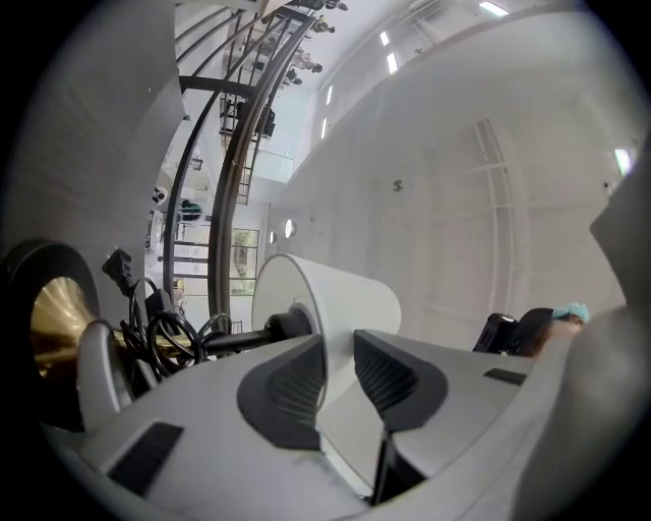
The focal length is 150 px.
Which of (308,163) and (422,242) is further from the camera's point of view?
(308,163)

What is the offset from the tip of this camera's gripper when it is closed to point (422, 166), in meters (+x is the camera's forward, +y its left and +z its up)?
(2.238, -1.664, 1.741)

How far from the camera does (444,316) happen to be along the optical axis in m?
2.016

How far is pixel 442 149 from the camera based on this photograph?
1.973 m

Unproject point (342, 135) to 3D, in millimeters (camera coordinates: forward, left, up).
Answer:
(2408, -188, 2266)

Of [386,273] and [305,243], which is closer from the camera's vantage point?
[386,273]

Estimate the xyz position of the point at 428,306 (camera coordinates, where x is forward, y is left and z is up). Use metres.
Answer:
(2.258, -1.617, -0.829)

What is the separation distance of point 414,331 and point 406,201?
2.426 metres

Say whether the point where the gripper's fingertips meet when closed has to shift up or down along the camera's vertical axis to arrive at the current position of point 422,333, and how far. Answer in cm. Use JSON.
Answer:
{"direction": "down", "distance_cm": 127.4}

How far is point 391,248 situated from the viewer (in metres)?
3.008

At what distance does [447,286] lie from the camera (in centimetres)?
203.3

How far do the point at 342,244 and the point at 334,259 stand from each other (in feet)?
1.865

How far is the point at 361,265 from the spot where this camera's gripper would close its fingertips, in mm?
3679

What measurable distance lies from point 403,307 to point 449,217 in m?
1.786

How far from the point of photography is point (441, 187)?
82.47 inches

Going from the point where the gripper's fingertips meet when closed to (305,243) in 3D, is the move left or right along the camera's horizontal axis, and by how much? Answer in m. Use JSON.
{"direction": "left", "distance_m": 1.023}

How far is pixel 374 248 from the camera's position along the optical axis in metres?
3.381

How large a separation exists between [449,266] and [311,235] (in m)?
4.305

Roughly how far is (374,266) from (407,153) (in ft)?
8.073

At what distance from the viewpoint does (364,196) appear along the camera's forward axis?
3594 mm

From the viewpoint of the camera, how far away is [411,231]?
2.618 metres

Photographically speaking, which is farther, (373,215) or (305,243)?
(305,243)

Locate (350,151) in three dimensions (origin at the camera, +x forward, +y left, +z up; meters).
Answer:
(2.774, -0.375, 2.193)

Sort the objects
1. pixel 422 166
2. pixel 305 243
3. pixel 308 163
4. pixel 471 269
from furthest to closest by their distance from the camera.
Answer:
pixel 305 243 > pixel 308 163 > pixel 422 166 > pixel 471 269

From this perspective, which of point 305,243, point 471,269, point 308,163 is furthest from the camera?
point 305,243

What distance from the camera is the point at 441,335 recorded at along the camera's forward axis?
78.49 inches

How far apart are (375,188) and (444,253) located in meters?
2.094
